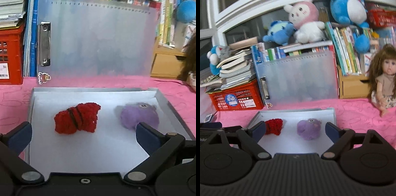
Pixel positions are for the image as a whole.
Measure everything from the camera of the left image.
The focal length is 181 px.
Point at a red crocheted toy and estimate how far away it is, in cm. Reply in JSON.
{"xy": [77, 118], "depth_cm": 30.4}
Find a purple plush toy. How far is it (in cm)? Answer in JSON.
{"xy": [139, 115], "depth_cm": 33.7}
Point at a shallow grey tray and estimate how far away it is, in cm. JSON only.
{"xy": [95, 91], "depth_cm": 39.8}
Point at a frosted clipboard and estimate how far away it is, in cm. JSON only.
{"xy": [98, 39], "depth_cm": 43.9}
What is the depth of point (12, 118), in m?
0.328
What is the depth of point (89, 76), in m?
0.472
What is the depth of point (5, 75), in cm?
41.6
